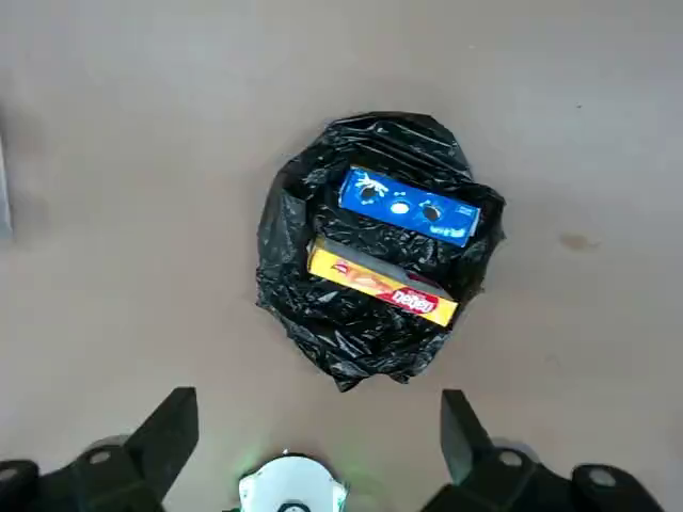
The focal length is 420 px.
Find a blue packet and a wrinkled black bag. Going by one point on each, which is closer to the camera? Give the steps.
Blue packet: pixel (370, 194), depth: about 51.4 cm
Wrinkled black bag: pixel (356, 336), depth: about 61.5 cm
Depths: 51.4 < 61.5
Answer: blue packet
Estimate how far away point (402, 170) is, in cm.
53.2
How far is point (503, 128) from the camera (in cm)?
55.9
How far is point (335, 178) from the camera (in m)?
0.528
